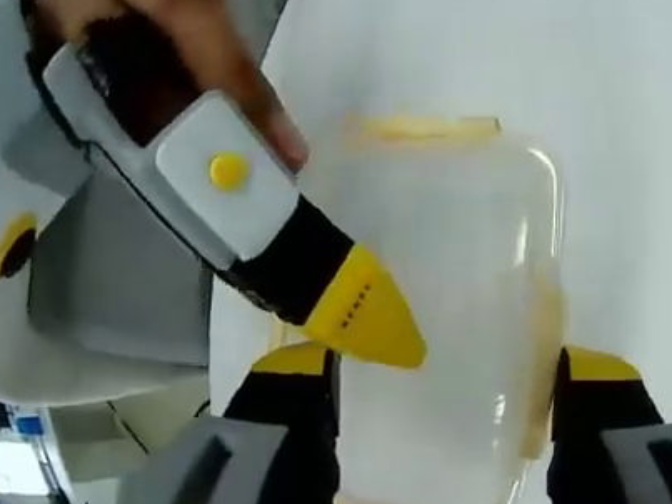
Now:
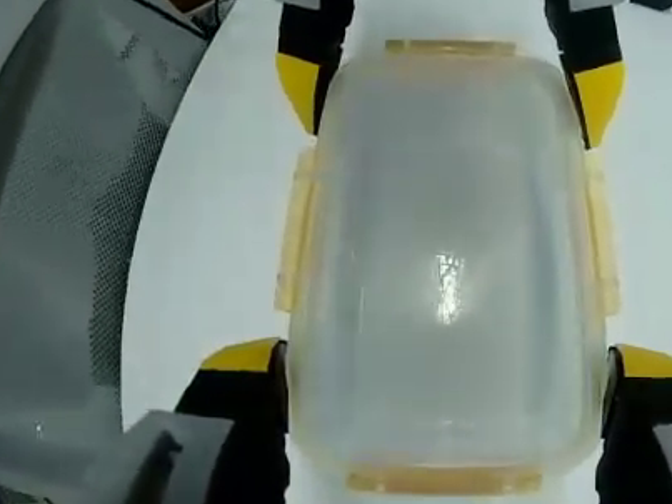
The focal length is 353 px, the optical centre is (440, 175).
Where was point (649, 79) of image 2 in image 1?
out of view
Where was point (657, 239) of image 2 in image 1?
out of view
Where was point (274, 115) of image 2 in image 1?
[362, 3]
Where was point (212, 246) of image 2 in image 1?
[311, 102]
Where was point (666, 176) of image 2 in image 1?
out of view
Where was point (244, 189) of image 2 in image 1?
[339, 57]
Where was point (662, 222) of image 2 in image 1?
out of view
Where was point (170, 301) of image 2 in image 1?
hidden
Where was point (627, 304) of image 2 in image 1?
[669, 134]
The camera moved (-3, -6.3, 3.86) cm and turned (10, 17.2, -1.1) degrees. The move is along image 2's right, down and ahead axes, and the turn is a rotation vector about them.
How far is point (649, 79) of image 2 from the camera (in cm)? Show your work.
Match in image 1: out of view, so can't triangulate
Estimated depth: about 25.0 cm
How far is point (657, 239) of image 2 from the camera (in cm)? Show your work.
Match in image 1: out of view, so can't triangulate
Estimated depth: about 19.1 cm
